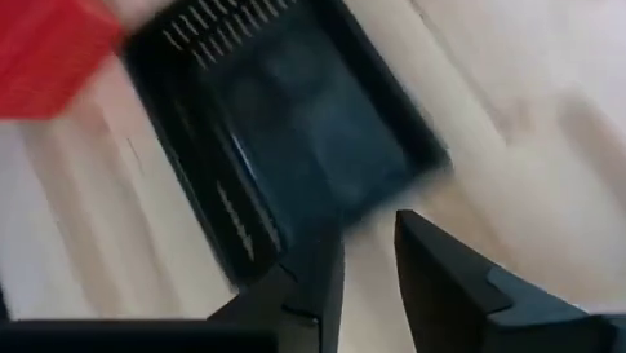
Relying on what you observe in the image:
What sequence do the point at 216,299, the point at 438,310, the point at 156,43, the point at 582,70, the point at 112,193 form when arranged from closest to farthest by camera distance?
the point at 438,310
the point at 582,70
the point at 156,43
the point at 216,299
the point at 112,193

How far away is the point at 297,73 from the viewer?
0.258 m

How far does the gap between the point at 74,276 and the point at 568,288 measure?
1.033 feet

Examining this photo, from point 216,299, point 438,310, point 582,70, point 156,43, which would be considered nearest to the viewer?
point 438,310

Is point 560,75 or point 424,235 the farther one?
point 560,75

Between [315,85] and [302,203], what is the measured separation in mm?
71

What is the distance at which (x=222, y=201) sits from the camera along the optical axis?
23.4 centimetres

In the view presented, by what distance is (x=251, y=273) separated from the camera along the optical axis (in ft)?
0.717

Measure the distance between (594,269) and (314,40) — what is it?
19.4cm

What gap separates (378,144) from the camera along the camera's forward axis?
0.781 feet

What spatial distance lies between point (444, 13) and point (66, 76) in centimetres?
24.0

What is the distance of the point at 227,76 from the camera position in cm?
26.6

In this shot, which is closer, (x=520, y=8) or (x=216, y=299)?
(x=520, y=8)

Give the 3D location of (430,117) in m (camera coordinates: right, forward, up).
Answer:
(0.066, 0.233, 0.033)

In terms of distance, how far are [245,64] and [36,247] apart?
0.707 ft

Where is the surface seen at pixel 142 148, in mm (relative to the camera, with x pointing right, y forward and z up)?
(-119, 305, 20)

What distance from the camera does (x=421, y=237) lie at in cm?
8.7

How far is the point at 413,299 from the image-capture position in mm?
89

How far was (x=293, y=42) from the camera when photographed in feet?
0.844

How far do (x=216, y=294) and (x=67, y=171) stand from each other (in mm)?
158

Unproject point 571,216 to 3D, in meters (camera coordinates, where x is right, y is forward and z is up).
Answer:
(0.128, 0.202, -0.020)

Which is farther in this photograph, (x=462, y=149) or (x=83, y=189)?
(x=83, y=189)

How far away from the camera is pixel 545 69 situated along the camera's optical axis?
214mm
